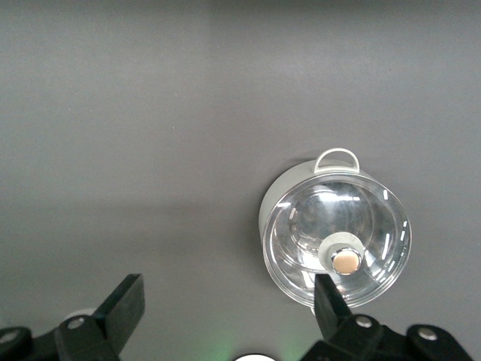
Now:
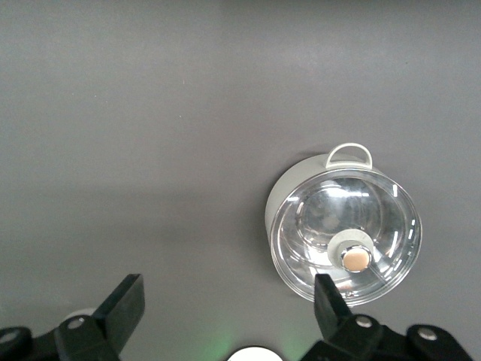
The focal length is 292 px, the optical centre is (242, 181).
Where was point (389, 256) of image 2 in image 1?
[382, 258]
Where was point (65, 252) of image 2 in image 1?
[65, 263]
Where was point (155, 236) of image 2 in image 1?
[153, 245]
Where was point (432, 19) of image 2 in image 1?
[413, 27]
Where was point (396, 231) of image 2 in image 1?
[387, 233]
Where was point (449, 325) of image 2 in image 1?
[447, 325]
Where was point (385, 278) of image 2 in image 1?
[379, 280]
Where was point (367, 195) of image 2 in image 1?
[358, 199]
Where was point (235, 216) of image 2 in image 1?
[230, 223]
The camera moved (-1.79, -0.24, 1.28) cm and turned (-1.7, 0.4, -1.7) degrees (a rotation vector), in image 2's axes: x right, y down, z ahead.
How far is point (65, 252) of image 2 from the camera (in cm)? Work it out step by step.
Match in image 1: (65, 263)
Lens distortion: small
With the camera's turn undone = (65, 263) rotated by (1.7, -0.4, 1.7) degrees = (61, 249)
Disparity in x = 61 - 65 = -4 px, too small to triangulate
Depth by eye ≈ 63.2 cm
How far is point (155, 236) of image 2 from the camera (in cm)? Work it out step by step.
Match in image 1: (153, 245)
Lens distortion: small
With the camera's turn undone = (153, 245) rotated by (1.7, -0.4, 1.7) degrees = (150, 233)
Disparity in x = 150 - 155 = -5 px, too small to triangulate
Depth by eye ≈ 61.6 cm
